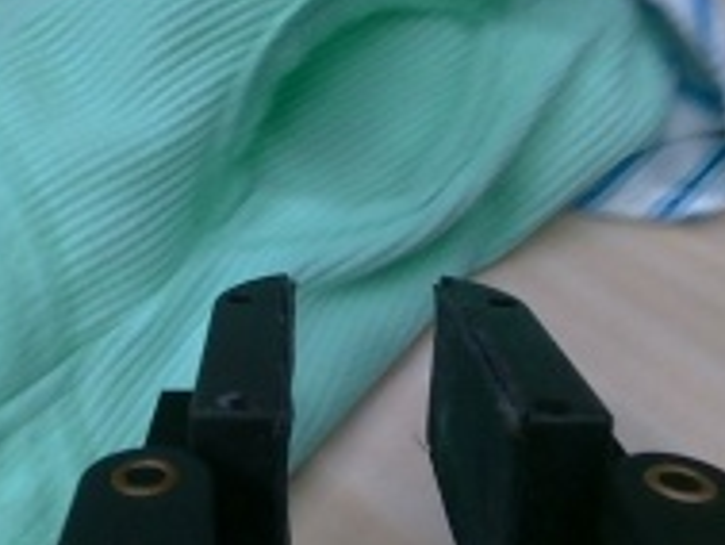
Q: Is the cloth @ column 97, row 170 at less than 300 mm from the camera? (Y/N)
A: Y
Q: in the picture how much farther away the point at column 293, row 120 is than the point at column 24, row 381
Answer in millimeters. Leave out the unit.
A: 23
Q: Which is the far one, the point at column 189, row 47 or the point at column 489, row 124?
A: point at column 489, row 124
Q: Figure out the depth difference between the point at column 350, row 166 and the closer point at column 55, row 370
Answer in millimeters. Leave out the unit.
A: 22
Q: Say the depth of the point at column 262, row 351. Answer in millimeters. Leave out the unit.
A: 83
